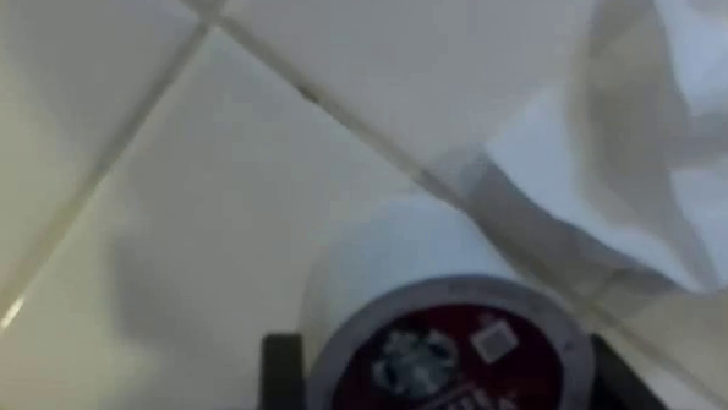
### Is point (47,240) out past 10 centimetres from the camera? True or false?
True

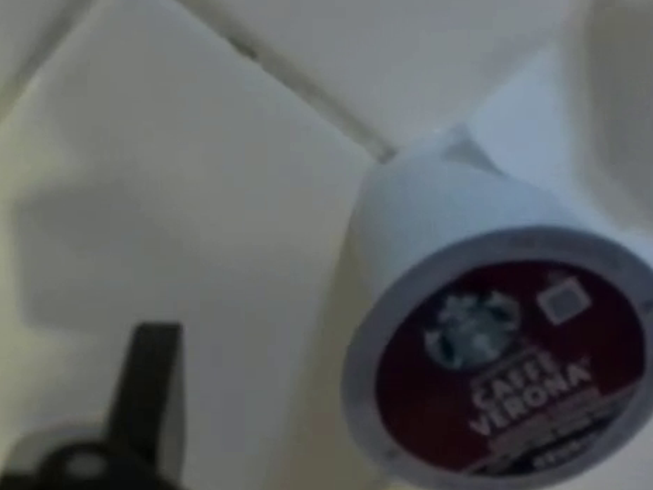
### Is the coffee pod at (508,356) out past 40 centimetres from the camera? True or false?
False

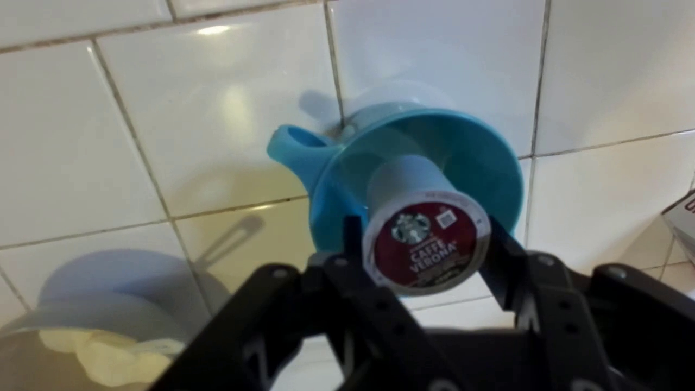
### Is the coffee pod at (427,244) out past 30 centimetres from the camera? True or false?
False

